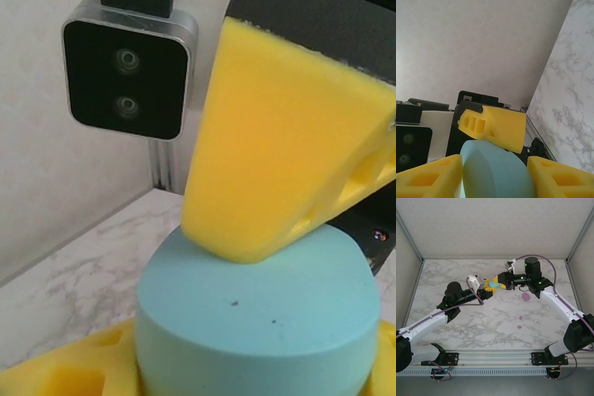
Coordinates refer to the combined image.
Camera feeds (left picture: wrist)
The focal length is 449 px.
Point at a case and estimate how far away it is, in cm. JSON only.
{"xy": [256, 365], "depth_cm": 5.7}
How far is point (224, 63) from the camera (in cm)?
7.1
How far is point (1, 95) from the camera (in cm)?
56.2
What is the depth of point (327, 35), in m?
0.07
